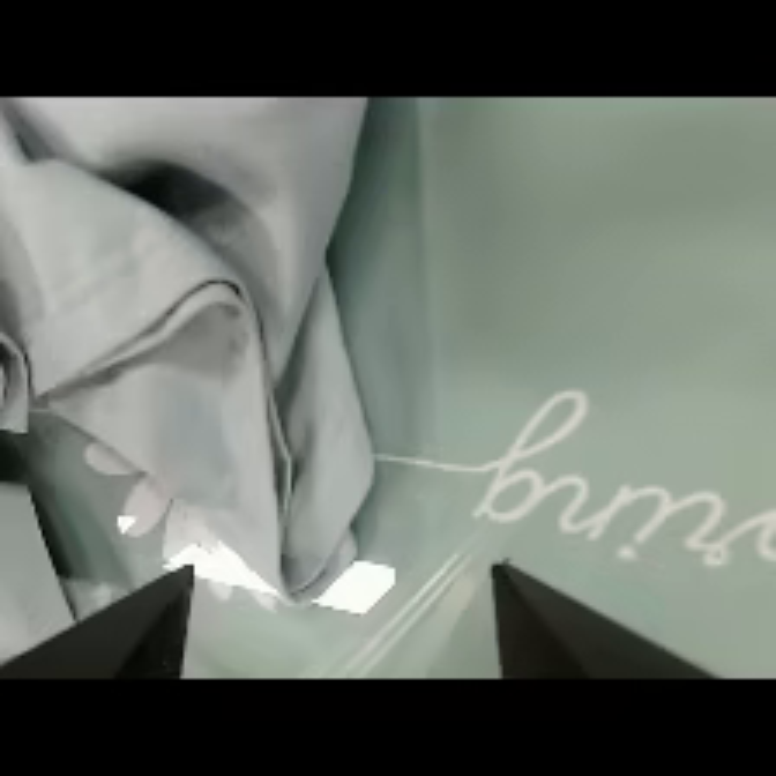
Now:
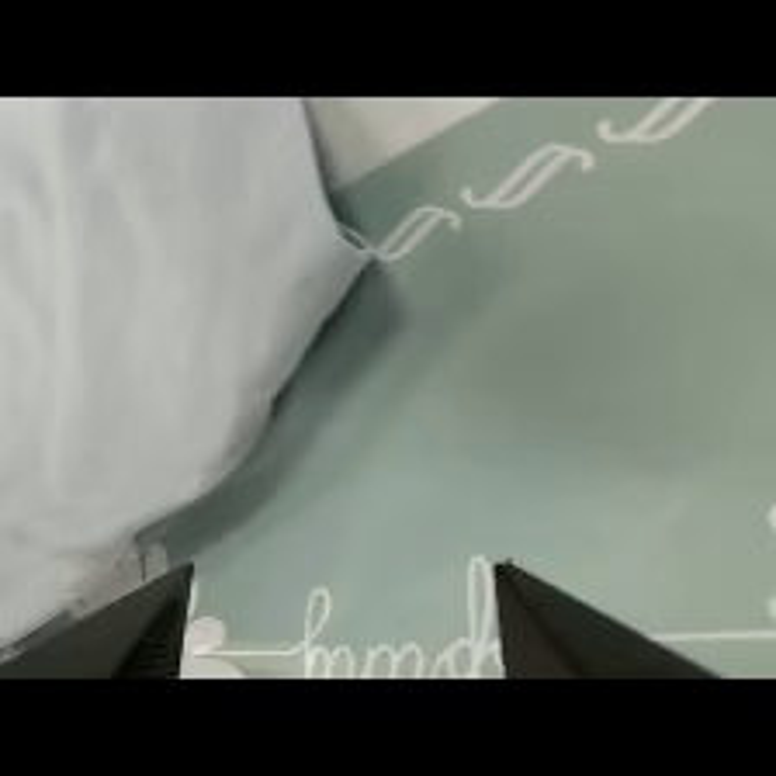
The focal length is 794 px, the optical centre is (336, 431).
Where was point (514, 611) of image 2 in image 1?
on the gripper
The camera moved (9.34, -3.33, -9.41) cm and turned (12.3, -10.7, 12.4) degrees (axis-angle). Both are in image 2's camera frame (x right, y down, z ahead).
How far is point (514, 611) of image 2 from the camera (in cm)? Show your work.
Same point in image 1: it moves with the camera, so can't triangulate
Depth ≈ 17.9 cm
